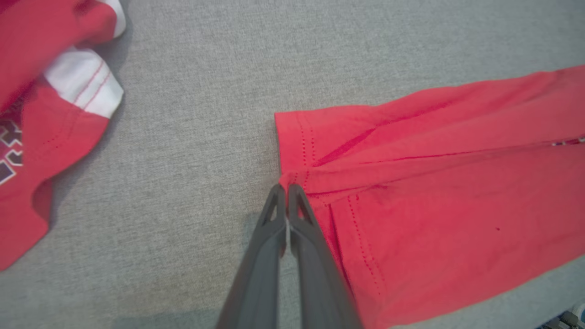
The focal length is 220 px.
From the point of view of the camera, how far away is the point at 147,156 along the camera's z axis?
12.9 centimetres

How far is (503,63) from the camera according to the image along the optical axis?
0.583 feet

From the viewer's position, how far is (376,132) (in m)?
0.145

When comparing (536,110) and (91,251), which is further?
(536,110)

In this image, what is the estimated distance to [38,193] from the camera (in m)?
0.110

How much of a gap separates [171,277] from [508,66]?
285 mm

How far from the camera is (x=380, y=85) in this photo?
0.156 meters

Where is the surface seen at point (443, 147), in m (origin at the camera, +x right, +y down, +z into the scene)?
(0.095, -0.007, 0.141)

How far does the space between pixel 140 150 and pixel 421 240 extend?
17.5 centimetres

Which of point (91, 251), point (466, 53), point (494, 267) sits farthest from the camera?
point (466, 53)

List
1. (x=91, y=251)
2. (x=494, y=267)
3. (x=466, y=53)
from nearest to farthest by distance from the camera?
(x=91, y=251), (x=494, y=267), (x=466, y=53)

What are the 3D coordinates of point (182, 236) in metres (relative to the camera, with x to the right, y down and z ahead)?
(-0.060, 0.042, 0.123)

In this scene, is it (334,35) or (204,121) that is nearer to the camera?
(204,121)

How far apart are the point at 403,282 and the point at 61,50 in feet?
0.720

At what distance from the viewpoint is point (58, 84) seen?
111 millimetres

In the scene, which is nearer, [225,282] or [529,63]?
[225,282]

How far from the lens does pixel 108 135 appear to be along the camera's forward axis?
0.422ft

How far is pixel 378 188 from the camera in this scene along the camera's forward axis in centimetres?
14.0

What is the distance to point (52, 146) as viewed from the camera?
113 millimetres

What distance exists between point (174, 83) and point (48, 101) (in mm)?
63

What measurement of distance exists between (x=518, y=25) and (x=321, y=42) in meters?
0.191

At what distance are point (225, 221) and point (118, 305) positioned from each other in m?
0.069

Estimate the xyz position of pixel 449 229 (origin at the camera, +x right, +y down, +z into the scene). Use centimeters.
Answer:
(10.0, 4.5, 14.2)
